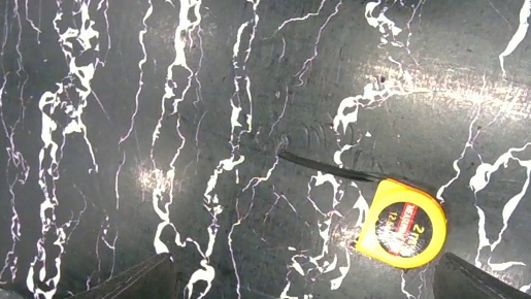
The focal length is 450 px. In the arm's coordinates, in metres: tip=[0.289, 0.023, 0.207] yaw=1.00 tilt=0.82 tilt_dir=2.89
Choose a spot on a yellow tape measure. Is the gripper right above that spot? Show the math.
Yellow tape measure: at (401, 237)
Spot straight below the gripper: (382, 204)
Gap right in the picture ~ 0.013 m
Gap up in the picture ~ -0.022 m
Picture right, in the arm's axes = (cos(yaw), sin(yaw)) = (cos(1.00), sin(1.00)) = (0.540, 0.841)
Picture up, in the arm's axes = (-sin(yaw), cos(yaw)) = (-0.841, 0.540)
Move = gap right * picture right + gap up * picture up = 0.013 * (0.540, 0.841) + (-0.022) * (-0.841, 0.540) = (0.026, -0.001) m
Goal = tip + move = (0.289, 0.023) + (0.026, -0.001) = (0.315, 0.022) m
Distance to move = sqrt(0.026**2 + (-0.001)**2) = 0.026 m
Lined up (within 0.02 m)? 0.026 >= 0.02, so no
